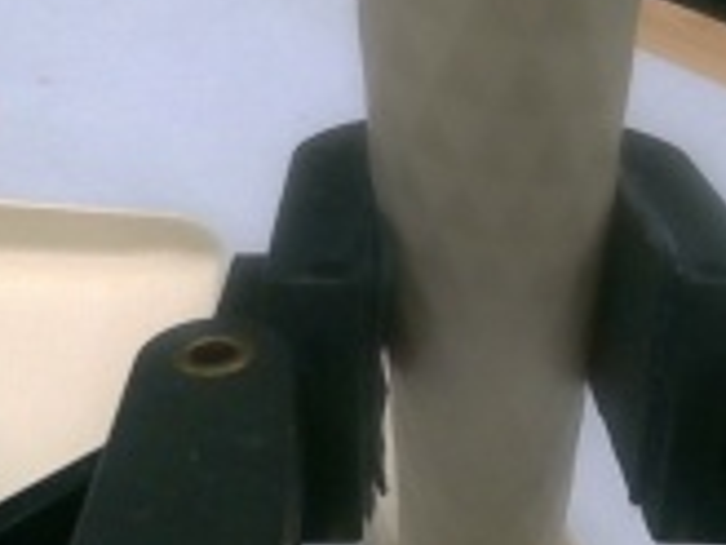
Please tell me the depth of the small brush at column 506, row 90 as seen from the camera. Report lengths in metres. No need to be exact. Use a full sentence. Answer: The camera sees the small brush at column 506, row 90 at a depth of 0.07 metres.
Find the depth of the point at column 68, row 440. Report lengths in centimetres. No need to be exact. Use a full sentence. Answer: Measured from the camera, the point at column 68, row 440 is 24 centimetres away.
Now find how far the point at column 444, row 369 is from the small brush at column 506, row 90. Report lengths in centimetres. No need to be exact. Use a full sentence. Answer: A string stretched from the small brush at column 506, row 90 to the point at column 444, row 369 would measure 3 centimetres.
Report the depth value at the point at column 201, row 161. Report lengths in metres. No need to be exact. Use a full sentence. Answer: In camera coordinates, the point at column 201, row 161 has a depth of 0.33 metres.
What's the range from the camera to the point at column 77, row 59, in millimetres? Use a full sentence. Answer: From the lens, the point at column 77, row 59 is about 372 millimetres away.
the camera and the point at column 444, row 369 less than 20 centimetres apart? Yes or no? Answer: yes
